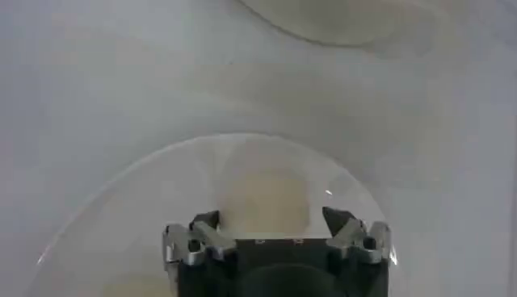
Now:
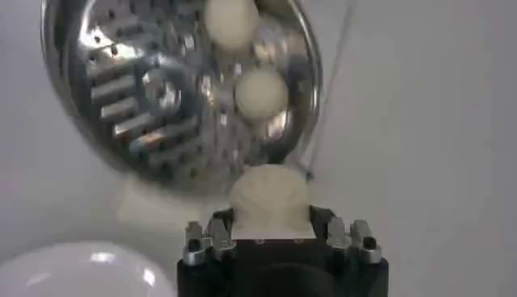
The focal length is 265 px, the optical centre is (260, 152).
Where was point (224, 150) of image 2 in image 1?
out of view
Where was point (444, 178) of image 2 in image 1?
out of view
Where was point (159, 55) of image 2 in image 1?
out of view
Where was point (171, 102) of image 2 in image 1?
out of view
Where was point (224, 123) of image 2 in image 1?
out of view
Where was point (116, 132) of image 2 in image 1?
out of view
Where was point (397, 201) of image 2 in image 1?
out of view
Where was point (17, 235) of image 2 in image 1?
[133, 136]
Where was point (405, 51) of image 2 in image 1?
out of view
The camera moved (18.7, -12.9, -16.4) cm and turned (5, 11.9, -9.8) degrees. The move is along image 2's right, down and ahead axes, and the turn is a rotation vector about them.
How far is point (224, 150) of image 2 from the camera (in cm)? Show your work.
Match in image 1: out of view, so can't triangulate
Estimated depth ≈ 35.2 cm
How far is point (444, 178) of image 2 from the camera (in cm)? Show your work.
Match in image 1: out of view, so can't triangulate
Estimated depth ≈ 74.4 cm
